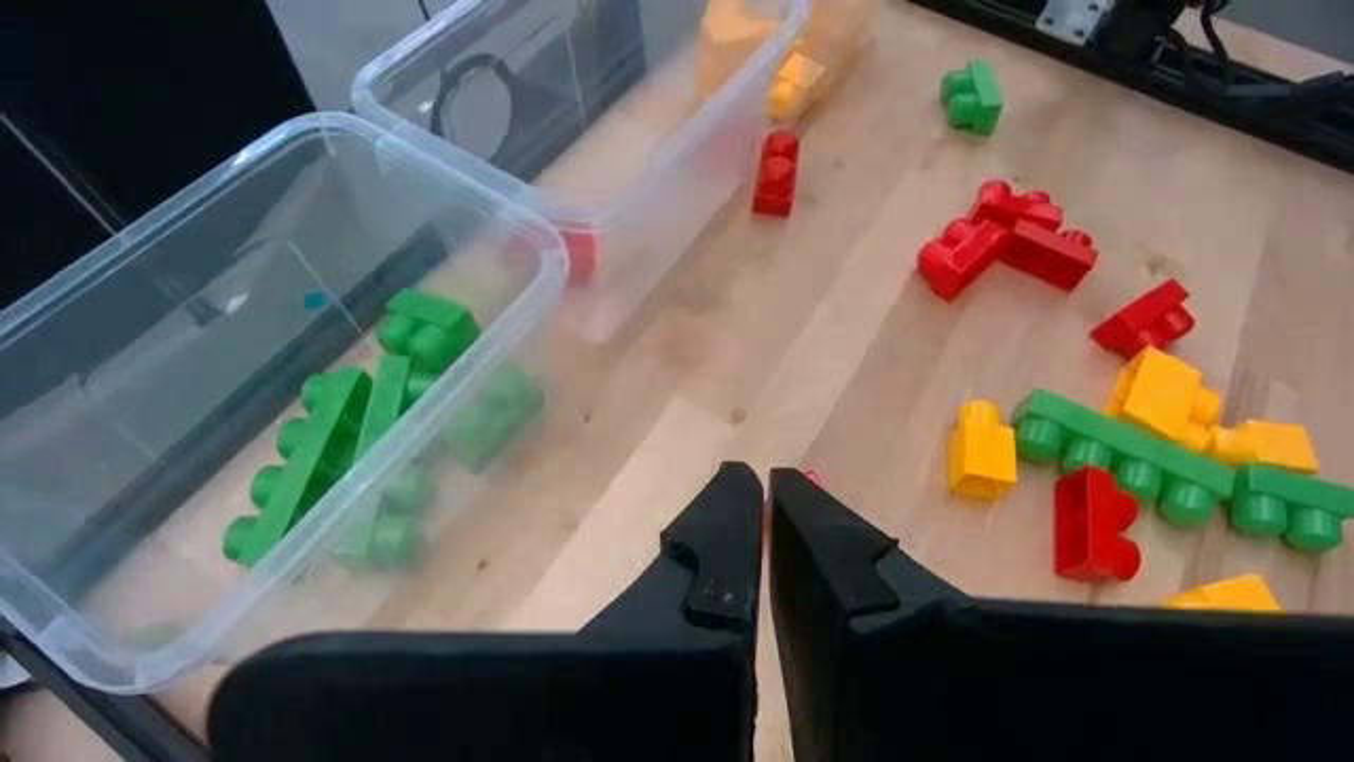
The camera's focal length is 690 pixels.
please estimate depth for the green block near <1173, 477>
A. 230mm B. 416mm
B.
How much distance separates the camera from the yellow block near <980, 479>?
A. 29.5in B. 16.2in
B.
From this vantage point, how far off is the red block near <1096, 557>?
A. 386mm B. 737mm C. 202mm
A.
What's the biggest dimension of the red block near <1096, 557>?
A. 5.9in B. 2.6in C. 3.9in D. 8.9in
B.
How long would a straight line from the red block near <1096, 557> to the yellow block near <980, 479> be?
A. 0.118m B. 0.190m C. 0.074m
C.
